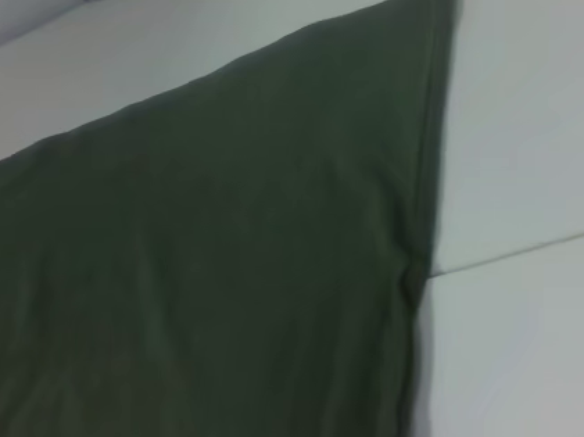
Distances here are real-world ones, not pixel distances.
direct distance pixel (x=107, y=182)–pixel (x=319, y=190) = 21 cm
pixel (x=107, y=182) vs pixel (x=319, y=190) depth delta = 15 cm
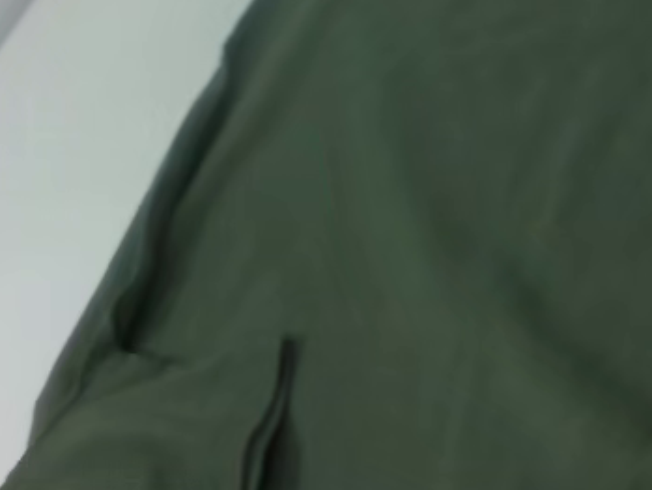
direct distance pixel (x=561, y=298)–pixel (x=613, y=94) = 9 cm
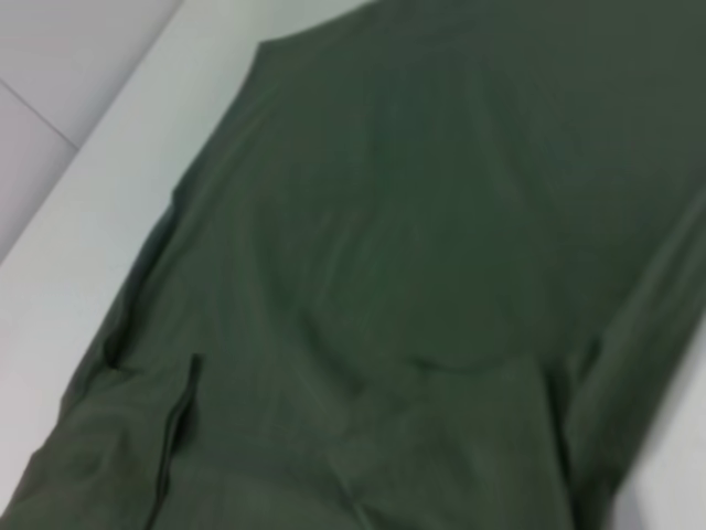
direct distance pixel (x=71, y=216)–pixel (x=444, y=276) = 56 cm
